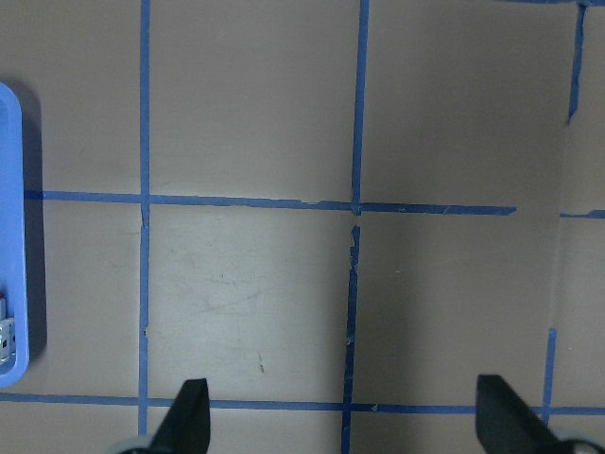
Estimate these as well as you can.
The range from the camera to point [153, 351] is 20.1 in.
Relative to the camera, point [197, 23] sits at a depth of 18.8 in.
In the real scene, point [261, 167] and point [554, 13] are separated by 14.6 in, point to point.
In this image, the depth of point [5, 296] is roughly 19.3 in.
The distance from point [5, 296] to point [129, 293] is 5.4 in.
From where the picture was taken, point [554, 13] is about 19.1 in away.
